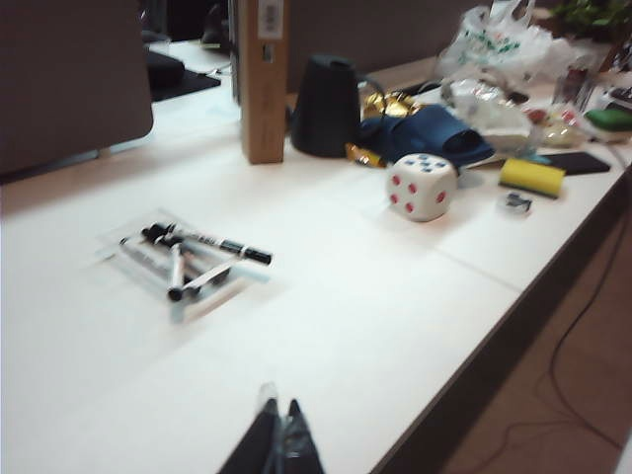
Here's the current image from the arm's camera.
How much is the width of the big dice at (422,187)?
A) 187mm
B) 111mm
B
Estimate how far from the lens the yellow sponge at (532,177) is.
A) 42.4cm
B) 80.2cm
B
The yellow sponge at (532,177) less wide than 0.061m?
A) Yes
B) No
A
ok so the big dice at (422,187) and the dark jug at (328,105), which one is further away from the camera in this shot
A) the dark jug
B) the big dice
A
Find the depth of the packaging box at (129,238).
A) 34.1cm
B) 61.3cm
B
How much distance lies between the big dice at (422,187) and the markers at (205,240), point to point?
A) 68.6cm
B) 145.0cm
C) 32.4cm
C
